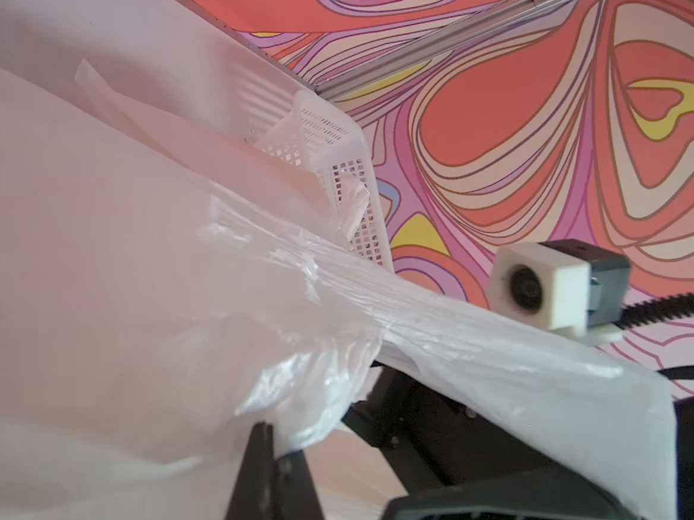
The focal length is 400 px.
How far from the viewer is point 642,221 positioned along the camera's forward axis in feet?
2.324

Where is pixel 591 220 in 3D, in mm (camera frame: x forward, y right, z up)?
(731, 381, 66)

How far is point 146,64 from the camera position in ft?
1.230

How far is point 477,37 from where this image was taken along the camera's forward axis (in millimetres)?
768

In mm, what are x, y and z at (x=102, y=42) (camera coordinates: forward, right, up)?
(325, -231, 194)

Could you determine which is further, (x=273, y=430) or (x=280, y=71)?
(x=280, y=71)

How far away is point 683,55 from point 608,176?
0.186 meters

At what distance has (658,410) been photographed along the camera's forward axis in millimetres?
162

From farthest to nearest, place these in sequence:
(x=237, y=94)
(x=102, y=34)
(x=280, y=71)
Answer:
1. (x=280, y=71)
2. (x=237, y=94)
3. (x=102, y=34)

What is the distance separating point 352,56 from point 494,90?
0.874 ft

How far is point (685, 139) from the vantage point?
0.687 m

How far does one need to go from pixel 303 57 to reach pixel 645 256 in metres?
0.634

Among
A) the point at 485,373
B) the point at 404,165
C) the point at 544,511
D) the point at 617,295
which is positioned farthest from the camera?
the point at 404,165

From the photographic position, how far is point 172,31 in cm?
42.3

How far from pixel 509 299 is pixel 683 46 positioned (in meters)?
0.697

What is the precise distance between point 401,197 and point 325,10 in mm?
364

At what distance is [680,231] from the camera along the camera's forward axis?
694mm

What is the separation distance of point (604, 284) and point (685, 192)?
0.626m

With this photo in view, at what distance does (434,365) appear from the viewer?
140mm

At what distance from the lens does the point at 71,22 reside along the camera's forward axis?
297 mm

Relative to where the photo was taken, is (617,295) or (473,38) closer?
(617,295)

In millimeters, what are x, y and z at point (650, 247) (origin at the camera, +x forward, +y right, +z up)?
(707, 445, 24)

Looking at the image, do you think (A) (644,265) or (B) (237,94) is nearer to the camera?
(B) (237,94)
